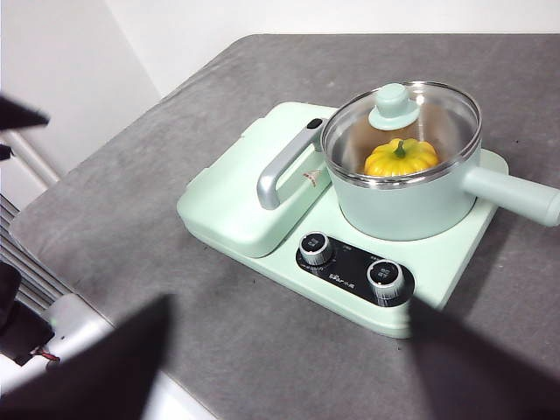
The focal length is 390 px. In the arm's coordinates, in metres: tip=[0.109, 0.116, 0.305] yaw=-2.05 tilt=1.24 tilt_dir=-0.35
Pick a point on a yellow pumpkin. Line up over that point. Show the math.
Yellow pumpkin: pixel (402, 157)
Going straight down, the gripper lands: below the image
Error right in the image ≈ 0.070 m
Error up in the image ≈ 0.286 m
Image right, in the arm's axes = (cos(yaw), sin(yaw)) = (cos(-2.05), sin(-2.05)) = (-0.461, -0.887)
Image up, in the arm's axes = (-sin(yaw), cos(yaw)) = (0.887, -0.461)
Move = error right × image right + error up × image up = 0.070 × (-0.461, -0.887) + 0.286 × (0.887, -0.461) = (0.221, -0.194) m
New position = tip + move = (0.109, 0.116) + (0.221, -0.194) = (0.330, -0.078) m
Length of the move = √(0.221² + (-0.194)²) = 0.294 m
Already lined up (within 0.02 m)? 0.294 ≥ 0.02, so no
